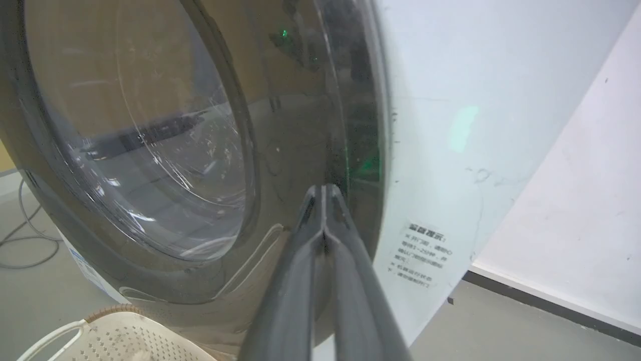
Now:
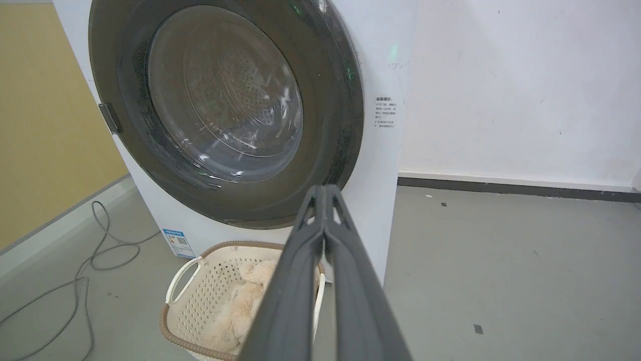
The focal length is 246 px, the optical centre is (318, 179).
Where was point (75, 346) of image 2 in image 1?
out of view
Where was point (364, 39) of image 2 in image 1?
[427, 90]
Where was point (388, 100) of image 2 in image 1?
[436, 238]
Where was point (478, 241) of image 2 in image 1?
out of view
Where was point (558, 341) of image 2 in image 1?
out of view
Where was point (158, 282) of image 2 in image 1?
[54, 309]
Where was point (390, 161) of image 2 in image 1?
[399, 327]
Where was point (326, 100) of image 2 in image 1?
[294, 201]
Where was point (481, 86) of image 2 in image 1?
[544, 169]
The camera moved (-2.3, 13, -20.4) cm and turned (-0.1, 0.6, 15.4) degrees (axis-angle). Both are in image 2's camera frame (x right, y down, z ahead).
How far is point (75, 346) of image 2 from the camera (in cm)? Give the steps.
In image 1: out of view, so can't triangulate
Depth by eye ≈ 55.2 cm
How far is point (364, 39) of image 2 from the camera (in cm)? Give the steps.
In image 1: (427, 90)
Lens distortion: small
Corrected for the turn = (427, 90) rotated by (0.1, -0.6, -15.4) degrees = (397, 65)
Disparity in x = 397 − 364 = 33 px
Pixels from centre = 397 − 318 = 79 px
Depth = (focal length × move right − pixels from centre × move ahead) ÷ disparity = (246 × (-2.3) − 79 × (-20.4)) ÷ 33 = (-565.8 − (-1611.6)) ÷ 33 = 1045.8 ÷ 33 = 31.7 cm
